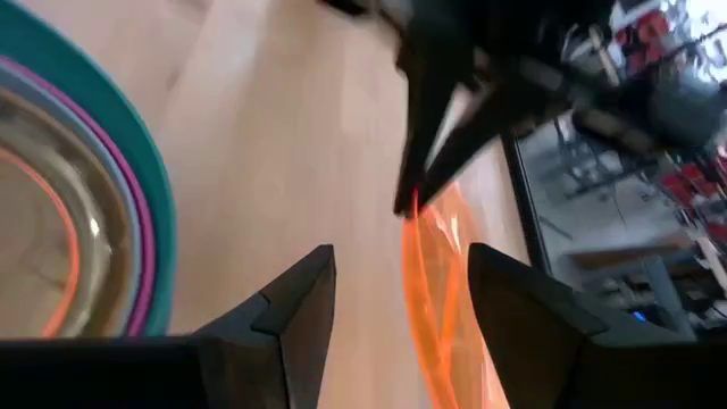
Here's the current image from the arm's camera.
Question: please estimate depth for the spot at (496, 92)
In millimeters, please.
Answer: 155

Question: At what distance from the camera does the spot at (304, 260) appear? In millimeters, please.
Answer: 92

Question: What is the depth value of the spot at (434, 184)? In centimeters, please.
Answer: 17.4

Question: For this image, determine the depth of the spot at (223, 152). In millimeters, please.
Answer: 251

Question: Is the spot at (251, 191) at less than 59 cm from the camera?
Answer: yep

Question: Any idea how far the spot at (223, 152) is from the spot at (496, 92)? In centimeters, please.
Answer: 18.1

